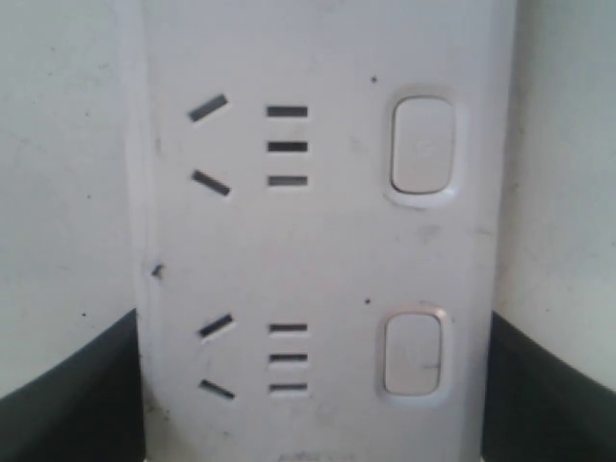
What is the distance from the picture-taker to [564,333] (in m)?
0.111

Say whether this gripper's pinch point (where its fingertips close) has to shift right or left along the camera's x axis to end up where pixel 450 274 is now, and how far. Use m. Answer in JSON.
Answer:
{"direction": "right", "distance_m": 0.021}

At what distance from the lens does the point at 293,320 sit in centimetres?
7.5

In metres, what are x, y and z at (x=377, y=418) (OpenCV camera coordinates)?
(0.010, 0.030, 0.070)

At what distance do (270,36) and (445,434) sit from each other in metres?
0.069

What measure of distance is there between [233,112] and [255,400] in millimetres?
47

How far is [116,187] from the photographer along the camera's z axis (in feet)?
0.341

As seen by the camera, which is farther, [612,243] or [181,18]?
[612,243]

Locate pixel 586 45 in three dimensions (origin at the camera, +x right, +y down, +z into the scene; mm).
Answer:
(58, -34, 99)

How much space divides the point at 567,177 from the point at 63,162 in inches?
4.29

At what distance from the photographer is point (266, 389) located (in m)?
0.079

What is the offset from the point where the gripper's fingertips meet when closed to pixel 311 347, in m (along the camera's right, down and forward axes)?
(-0.001, -0.010, -0.043)

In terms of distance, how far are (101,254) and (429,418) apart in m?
0.076

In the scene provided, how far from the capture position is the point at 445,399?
79mm

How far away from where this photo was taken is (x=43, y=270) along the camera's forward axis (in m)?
0.108

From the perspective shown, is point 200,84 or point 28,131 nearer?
point 200,84

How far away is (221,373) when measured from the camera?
0.077m

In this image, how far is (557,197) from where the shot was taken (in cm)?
10.5

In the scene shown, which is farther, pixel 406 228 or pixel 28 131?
pixel 28 131

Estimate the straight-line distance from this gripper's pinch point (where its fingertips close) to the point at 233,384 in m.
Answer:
0.045

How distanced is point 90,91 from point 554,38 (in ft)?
0.317

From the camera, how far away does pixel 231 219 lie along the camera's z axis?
71mm

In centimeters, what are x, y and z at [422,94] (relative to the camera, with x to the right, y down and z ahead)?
(1.7, -1.7, 7.0)

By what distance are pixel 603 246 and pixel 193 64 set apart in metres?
0.096
